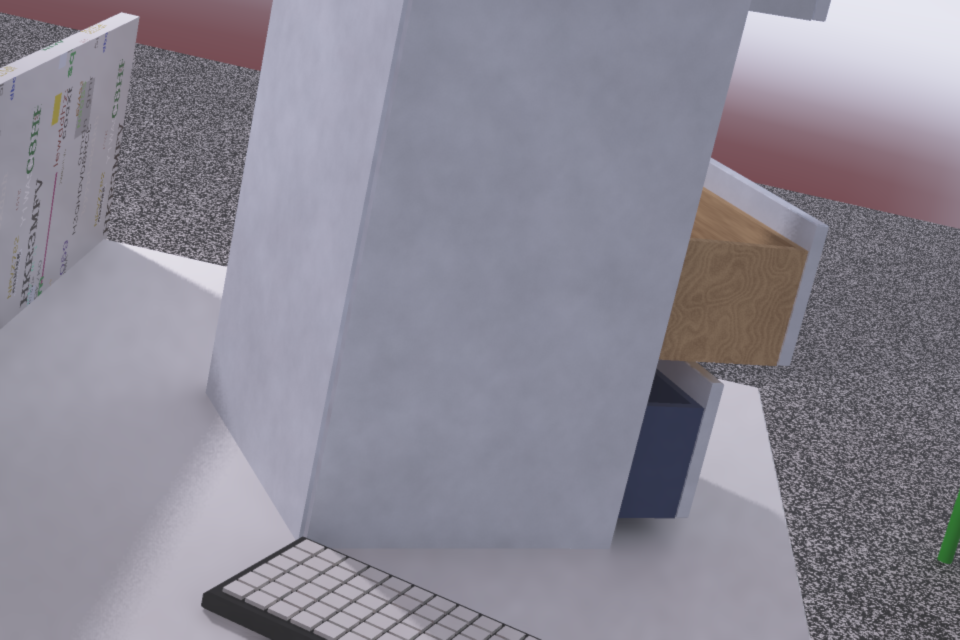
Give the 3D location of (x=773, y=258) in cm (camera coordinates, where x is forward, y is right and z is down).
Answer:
(143.4, 24.3, -5.1)

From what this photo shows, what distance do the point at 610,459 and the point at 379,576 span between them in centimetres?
23.9

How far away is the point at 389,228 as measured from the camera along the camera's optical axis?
125.9 centimetres

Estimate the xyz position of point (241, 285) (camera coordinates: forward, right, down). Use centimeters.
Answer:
(150.5, -20.7, -3.0)

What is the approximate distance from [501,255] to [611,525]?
10.80 inches

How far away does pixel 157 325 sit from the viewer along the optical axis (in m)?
1.721

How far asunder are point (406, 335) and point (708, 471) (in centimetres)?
47.4

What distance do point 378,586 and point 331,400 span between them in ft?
0.471

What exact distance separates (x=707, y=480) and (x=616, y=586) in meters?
0.283

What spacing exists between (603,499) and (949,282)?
13.734ft

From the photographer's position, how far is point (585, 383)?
1.377 metres

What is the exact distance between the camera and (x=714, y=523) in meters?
1.545

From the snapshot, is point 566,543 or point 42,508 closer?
point 42,508

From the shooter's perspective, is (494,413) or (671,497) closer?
(494,413)

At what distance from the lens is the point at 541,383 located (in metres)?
1.360

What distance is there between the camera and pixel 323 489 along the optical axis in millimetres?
1320

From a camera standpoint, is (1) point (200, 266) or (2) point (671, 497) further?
(1) point (200, 266)

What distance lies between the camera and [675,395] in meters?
1.492

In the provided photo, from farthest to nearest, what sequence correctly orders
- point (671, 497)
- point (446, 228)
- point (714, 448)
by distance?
point (714, 448)
point (671, 497)
point (446, 228)

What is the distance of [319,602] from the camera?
122.1cm

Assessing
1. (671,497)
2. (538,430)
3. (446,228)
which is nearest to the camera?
(446,228)

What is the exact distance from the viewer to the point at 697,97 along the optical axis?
1.318 metres

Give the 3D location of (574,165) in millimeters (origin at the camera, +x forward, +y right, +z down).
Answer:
(1299, 71, -116)
